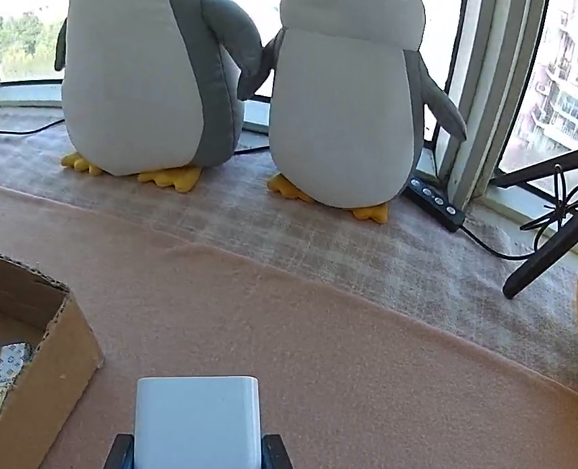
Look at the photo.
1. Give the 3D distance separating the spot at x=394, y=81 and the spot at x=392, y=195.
roughly 9.8 cm
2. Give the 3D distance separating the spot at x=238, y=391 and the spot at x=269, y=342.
roughly 14.9 cm
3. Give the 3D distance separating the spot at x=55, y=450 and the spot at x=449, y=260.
roughly 31.7 cm
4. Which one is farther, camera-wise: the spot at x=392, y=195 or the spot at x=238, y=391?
the spot at x=392, y=195
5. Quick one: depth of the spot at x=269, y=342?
roughly 25.2 cm
